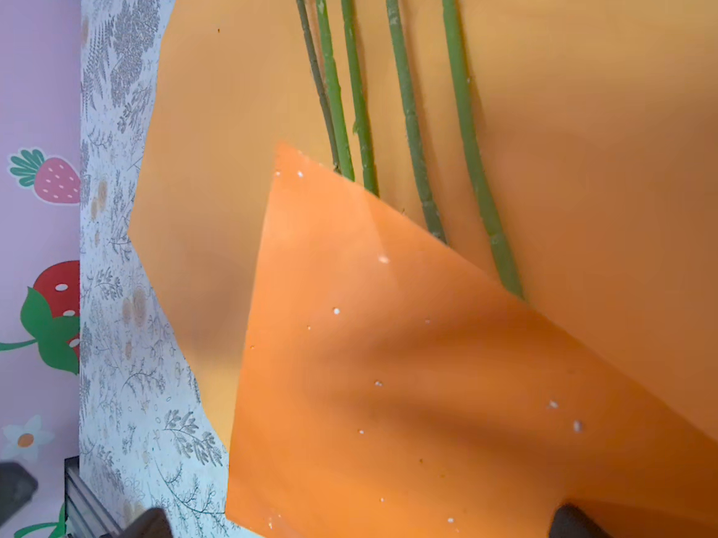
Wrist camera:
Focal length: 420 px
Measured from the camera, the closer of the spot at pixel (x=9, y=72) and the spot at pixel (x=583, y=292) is the spot at pixel (x=583, y=292).
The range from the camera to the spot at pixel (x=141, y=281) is 16 inches.
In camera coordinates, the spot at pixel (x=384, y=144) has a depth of 8 inches.
